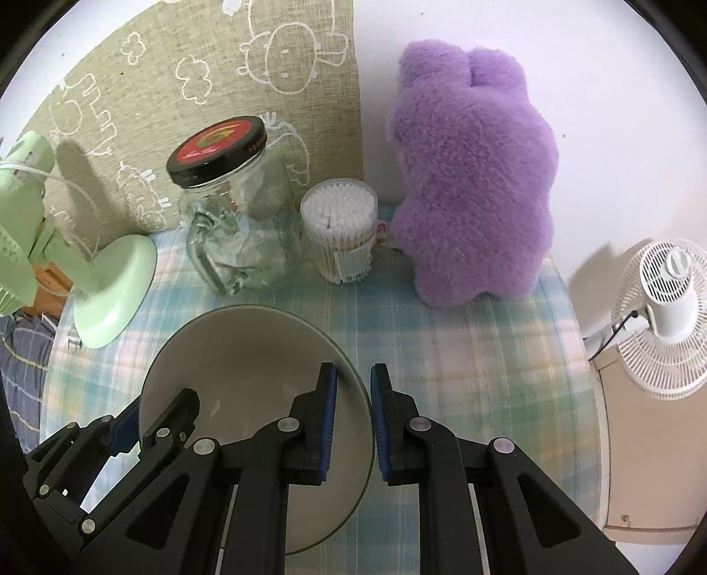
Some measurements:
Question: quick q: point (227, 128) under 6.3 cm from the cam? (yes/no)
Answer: no

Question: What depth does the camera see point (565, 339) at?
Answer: 19.8 cm

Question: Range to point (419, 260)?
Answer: 20.1 cm

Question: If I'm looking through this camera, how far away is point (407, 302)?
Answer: 23.0 cm

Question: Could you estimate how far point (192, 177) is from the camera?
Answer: 12.9 cm

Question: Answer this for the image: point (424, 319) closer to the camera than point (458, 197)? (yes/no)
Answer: no

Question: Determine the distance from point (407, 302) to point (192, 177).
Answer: 18.9 cm

